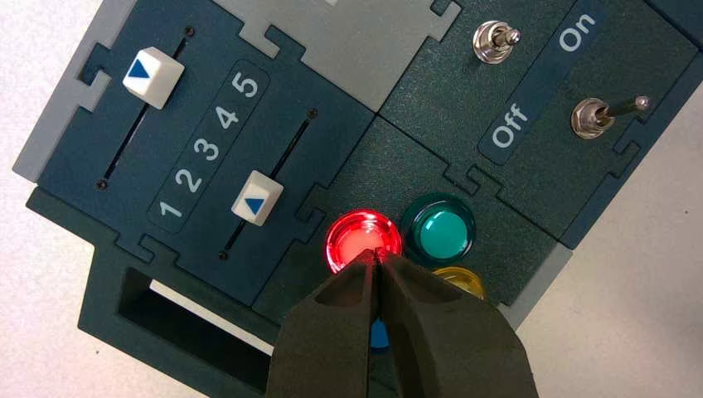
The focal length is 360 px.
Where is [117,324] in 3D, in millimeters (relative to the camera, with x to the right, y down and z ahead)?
(-102, 54, 155)

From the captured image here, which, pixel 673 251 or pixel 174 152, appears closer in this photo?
pixel 174 152

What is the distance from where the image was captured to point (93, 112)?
0.459ft

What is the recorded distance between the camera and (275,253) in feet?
0.504

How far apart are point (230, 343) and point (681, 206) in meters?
0.316

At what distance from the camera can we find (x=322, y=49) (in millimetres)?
142

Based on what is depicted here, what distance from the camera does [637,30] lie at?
0.148 m

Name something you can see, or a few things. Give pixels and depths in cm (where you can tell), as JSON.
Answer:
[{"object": "red button", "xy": [359, 235], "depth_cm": 14.9}, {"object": "blue button", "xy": [380, 335]}]

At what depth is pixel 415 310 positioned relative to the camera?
0.280 ft

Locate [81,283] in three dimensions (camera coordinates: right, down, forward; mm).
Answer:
(-181, 55, 239)

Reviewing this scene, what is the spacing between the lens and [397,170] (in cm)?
15.1

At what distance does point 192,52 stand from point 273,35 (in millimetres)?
32

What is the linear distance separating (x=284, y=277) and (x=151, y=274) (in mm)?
56

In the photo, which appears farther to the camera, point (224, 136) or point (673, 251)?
point (673, 251)

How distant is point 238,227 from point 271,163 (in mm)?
30

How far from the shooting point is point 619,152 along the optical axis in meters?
0.157

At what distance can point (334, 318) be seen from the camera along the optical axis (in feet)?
0.268
